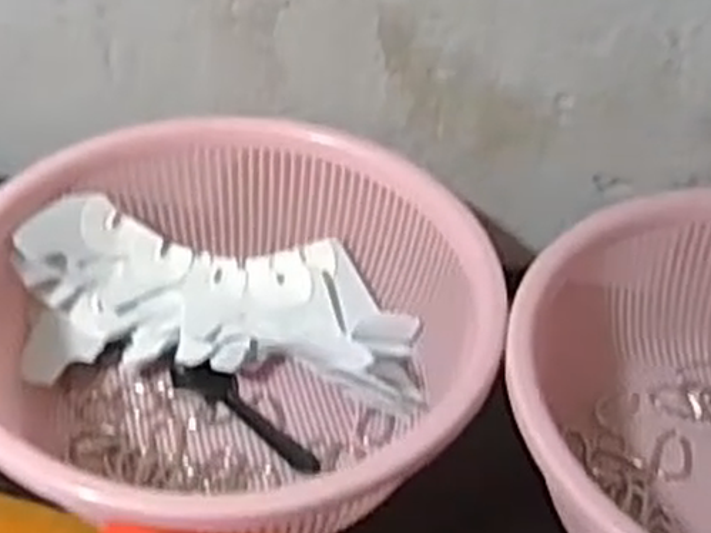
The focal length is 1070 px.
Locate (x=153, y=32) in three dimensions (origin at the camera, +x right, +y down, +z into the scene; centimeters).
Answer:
(-12.4, -14.3, 65.5)

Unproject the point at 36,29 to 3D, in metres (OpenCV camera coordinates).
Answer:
(-0.202, -0.149, 0.676)

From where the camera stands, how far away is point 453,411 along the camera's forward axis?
0.481m

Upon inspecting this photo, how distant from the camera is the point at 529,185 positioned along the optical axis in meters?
0.673

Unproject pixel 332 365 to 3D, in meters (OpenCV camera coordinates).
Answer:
(-0.012, 0.054, 0.573)

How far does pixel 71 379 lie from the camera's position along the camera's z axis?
0.606 meters

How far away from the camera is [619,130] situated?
62.7cm

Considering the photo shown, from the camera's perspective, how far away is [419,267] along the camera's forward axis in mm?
638

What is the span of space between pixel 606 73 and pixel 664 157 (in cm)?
6.5

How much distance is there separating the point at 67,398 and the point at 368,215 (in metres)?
0.206

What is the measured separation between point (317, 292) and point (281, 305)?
0.074ft

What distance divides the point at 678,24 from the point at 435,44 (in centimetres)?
13.4

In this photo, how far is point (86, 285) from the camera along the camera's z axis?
23.99 inches

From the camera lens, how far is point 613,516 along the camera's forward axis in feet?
1.469

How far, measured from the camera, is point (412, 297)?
2.106ft

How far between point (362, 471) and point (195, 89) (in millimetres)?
304

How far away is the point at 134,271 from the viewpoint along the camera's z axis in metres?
0.618

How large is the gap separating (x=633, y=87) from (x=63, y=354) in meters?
0.354
